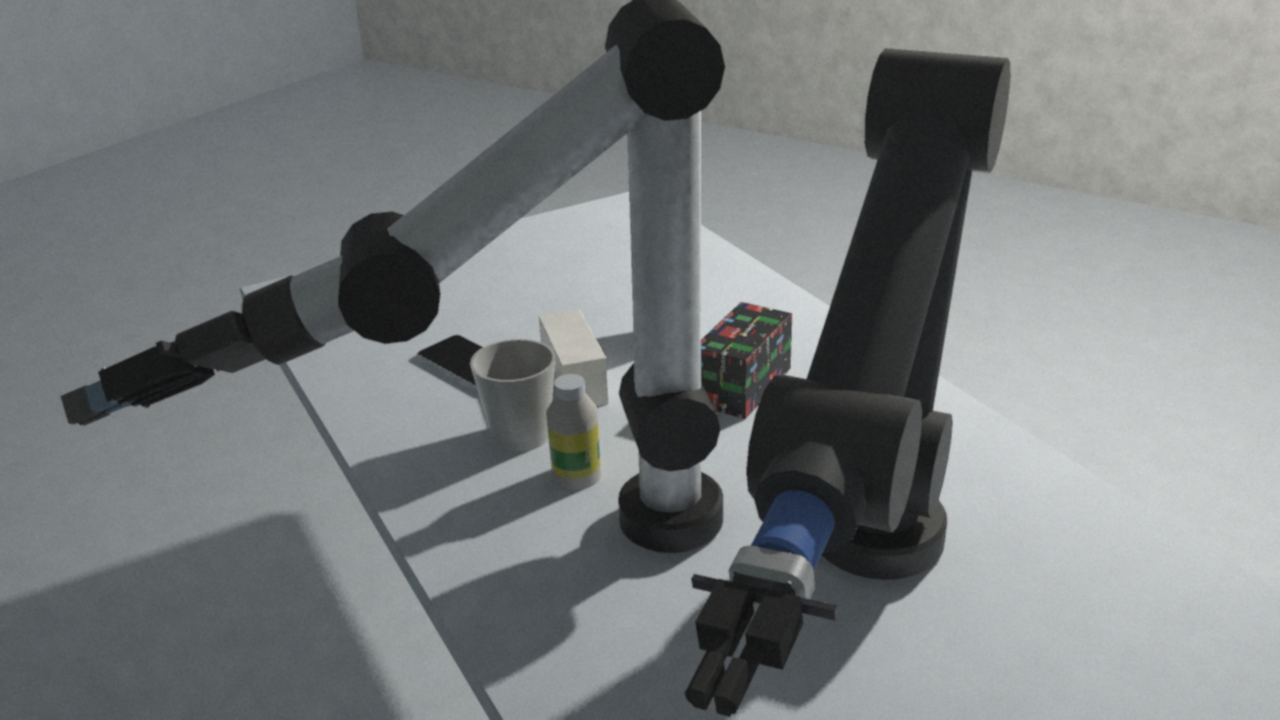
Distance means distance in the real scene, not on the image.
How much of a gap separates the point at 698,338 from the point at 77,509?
1764 mm

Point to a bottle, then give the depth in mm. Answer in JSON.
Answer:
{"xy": [573, 435], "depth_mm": 1164}

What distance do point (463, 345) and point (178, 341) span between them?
564mm

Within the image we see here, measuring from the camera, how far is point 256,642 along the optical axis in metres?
1.972

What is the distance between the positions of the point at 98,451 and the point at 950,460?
1953 millimetres

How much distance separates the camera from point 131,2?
162.49 inches

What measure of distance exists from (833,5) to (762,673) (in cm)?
310.7

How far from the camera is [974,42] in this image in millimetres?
3495

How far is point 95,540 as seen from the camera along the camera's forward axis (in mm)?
2228

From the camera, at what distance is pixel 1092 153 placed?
135.31 inches

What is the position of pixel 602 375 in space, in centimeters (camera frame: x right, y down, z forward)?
(-4.2, 1.7, 131.7)

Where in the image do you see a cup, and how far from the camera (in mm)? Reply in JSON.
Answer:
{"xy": [517, 398], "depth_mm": 1215}

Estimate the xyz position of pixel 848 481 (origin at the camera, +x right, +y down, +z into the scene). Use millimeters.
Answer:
(139, 81, 782)

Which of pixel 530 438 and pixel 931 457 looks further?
pixel 530 438

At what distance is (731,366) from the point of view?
127.5 centimetres

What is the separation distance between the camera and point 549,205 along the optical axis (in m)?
3.571

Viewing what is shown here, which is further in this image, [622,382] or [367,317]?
[622,382]

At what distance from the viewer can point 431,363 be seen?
1.420 m

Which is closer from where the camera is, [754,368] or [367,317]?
[367,317]
